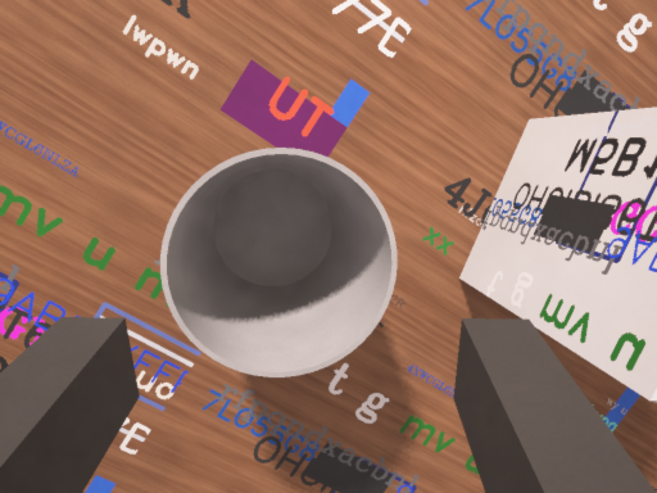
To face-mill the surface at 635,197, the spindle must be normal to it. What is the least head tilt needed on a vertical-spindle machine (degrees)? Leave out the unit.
90

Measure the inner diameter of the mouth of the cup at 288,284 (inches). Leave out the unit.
3.0

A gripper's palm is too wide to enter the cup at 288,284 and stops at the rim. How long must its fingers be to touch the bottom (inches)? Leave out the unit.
3.0

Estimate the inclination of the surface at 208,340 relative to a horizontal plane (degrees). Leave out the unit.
88

